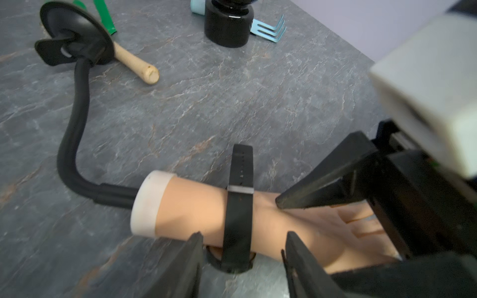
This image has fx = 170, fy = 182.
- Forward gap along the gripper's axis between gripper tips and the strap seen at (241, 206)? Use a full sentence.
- Measured along the approach axis, the fingertips are short of the strap seen at (241, 206) by 2.6 cm.
